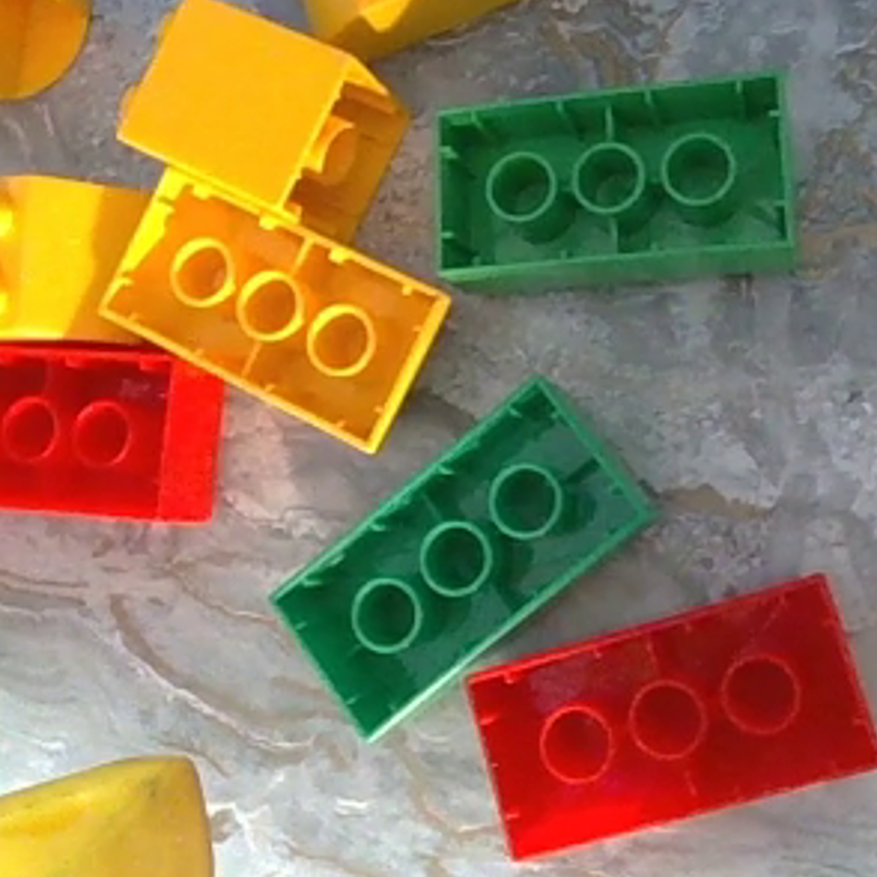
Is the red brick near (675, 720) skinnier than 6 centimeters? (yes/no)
Yes.

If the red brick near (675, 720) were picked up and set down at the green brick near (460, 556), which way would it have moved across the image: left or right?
Left.

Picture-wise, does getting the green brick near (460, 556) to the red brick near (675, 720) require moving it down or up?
Down.

